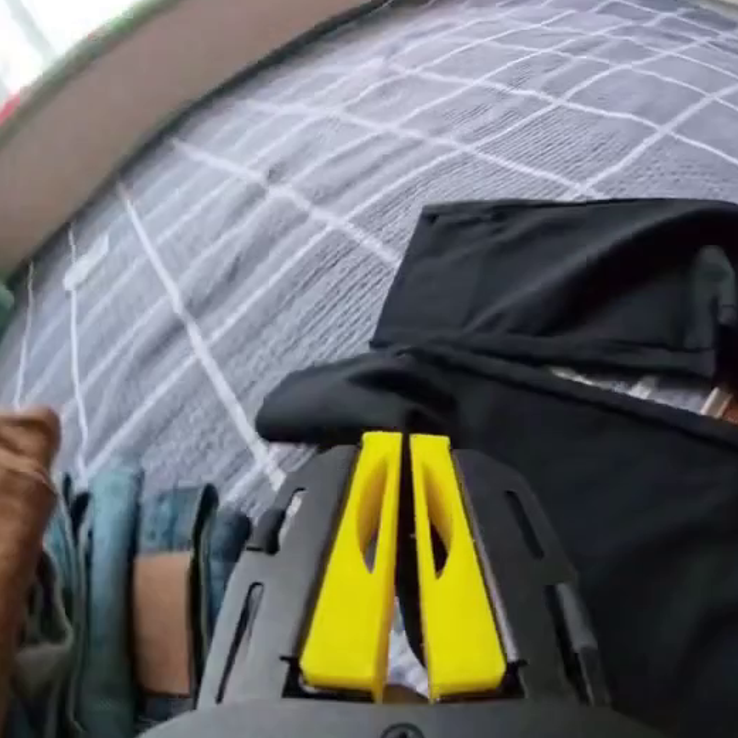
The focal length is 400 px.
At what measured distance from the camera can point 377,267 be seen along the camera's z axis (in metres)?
0.746

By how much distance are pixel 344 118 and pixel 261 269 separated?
0.743m

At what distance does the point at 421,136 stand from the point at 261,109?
107.8 centimetres

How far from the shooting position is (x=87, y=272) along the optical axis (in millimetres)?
1442

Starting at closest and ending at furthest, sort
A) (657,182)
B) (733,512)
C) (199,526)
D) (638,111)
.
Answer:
(733,512) → (199,526) → (657,182) → (638,111)

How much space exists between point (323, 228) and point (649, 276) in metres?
0.657

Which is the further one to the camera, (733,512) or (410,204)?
(410,204)

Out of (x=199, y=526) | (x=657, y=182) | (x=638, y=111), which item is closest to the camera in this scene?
(x=199, y=526)

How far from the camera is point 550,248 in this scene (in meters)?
0.616

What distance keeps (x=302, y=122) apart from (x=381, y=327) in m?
1.143

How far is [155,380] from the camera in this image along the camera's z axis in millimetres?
833

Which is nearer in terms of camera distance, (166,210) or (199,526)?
(199,526)

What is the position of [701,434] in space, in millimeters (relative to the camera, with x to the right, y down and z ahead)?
(399, 62, 372)

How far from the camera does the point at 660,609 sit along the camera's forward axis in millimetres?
293

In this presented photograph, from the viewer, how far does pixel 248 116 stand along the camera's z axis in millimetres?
1671

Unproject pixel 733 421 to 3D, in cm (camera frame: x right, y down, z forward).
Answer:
(45.9, 4.6, 37.2)

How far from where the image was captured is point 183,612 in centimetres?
42.8

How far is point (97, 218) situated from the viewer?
1841 millimetres

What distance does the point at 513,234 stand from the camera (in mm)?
659

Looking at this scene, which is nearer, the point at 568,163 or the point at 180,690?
the point at 180,690

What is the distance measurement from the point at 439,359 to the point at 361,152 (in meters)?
0.786

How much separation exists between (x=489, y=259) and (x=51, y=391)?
129.7 centimetres

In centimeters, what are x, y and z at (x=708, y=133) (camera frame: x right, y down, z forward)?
(83.2, -65.7, 70.5)
